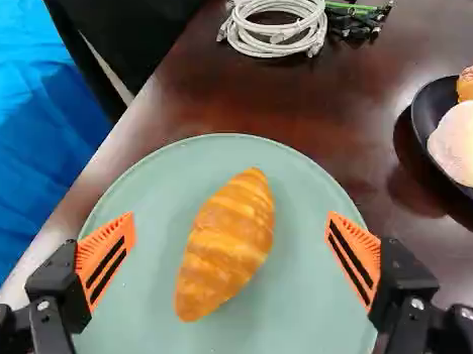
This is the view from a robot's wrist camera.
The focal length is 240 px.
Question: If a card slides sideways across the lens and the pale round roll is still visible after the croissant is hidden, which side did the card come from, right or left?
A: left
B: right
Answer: A

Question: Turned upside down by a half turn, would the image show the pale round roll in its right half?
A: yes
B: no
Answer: B

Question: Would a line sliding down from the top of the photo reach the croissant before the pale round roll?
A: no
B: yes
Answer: A

